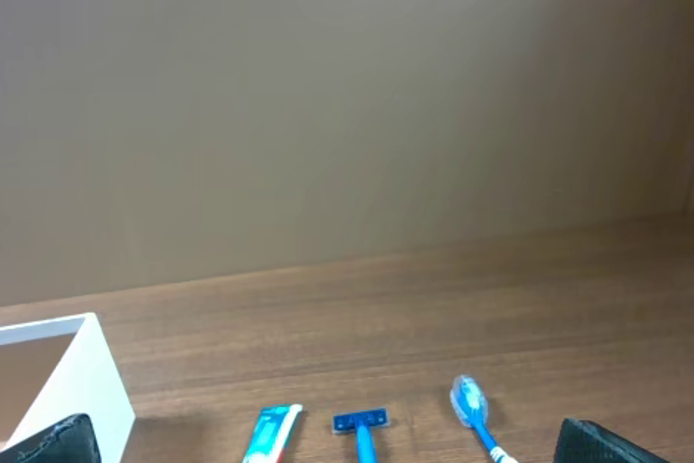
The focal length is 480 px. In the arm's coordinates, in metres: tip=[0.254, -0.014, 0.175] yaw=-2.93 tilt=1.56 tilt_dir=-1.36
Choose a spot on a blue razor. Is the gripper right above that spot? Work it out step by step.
Blue razor: at (351, 422)
Going straight down, the gripper lands: below the image
Error right in the image ≈ -0.011 m
Error up in the image ≈ 0.199 m
Image right, in the arm's axes = (cos(yaw), sin(yaw)) = (cos(-2.93), sin(-2.93)) = (-0.978, -0.210)
Image up, in the arm's axes = (-sin(yaw), cos(yaw)) = (0.210, -0.978)
Move = error right * image right + error up * image up = -0.011 * (-0.978, -0.210) + 0.199 * (0.210, -0.978) = (0.053, -0.192) m
Target = tip + move = (0.254, -0.014) + (0.053, -0.192) = (0.307, -0.206) m
Distance to move = sqrt(0.053^2 + (-0.192)^2) = 0.199 m
Lined up (within 0.02 m)? 0.199 >= 0.02, so no
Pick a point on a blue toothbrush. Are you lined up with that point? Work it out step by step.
Blue toothbrush: at (469, 403)
Going straight down, the gripper lands: below the image
Error right in the image ≈ 0.075 m
Error up in the image ≈ 0.197 m
Image right, in the arm's axes = (cos(yaw), sin(yaw)) = (cos(-2.93), sin(-2.93)) = (-0.978, -0.210)
Image up, in the arm's axes = (-sin(yaw), cos(yaw)) = (0.210, -0.978)
Move = error right * image right + error up * image up = 0.075 * (-0.978, -0.210) + 0.197 * (0.210, -0.978) = (-0.032, -0.208) m
Target = tip + move = (0.254, -0.014) + (-0.032, -0.208) = (0.222, -0.222) m
Distance to move = sqrt((-0.032)^2 + (-0.208)^2) = 0.210 m
Lined up (within 0.02 m)? 0.210 >= 0.02, so no
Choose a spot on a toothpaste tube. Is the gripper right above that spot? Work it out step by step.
Toothpaste tube: at (276, 419)
Going straight down, the gripper lands: below the image
Error right in the image ≈ -0.067 m
Error up in the image ≈ 0.203 m
Image right, in the arm's axes = (cos(yaw), sin(yaw)) = (cos(-2.93), sin(-2.93)) = (-0.978, -0.210)
Image up, in the arm's axes = (-sin(yaw), cos(yaw)) = (0.210, -0.978)
Move = error right * image right + error up * image up = -0.067 * (-0.978, -0.210) + 0.203 * (0.210, -0.978) = (0.108, -0.184) m
Target = tip + move = (0.254, -0.014) + (0.108, -0.184) = (0.362, -0.198) m
Distance to move = sqrt(0.108^2 + (-0.184)^2) = 0.213 m
Lined up (within 0.02 m)? 0.213 >= 0.02, so no
